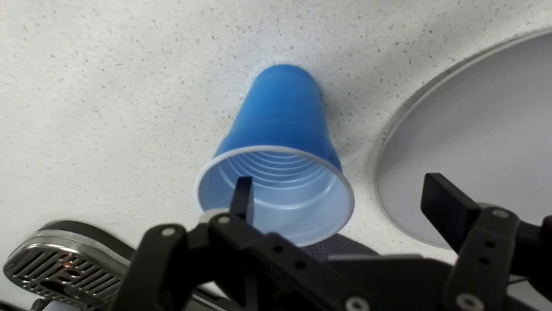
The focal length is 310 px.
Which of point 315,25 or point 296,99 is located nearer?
point 296,99

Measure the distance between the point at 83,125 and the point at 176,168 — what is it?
0.321 feet

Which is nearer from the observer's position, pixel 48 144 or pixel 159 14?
pixel 159 14

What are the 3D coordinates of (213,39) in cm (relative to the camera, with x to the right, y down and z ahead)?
(-5.0, -8.6, 24.2)

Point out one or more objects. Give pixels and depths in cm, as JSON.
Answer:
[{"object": "blue cup", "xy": [280, 112], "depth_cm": 18.4}, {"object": "grey plate", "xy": [474, 129], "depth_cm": 27.3}]

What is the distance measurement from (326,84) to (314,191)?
0.09m

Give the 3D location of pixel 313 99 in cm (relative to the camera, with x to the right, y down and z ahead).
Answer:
(2.4, -3.7, 22.1)

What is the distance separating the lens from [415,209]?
0.34 m

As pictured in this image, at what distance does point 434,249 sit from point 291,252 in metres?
0.38

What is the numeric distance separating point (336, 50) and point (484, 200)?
23.0 centimetres

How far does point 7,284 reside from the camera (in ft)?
1.87

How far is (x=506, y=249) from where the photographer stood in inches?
3.37

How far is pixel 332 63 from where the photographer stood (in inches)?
9.72

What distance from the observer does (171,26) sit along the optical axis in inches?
9.36

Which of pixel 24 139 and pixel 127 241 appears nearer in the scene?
pixel 24 139

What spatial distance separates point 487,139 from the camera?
10.97 inches

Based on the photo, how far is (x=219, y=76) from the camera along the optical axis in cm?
26.2

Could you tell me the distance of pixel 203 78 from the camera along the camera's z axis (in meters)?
0.27
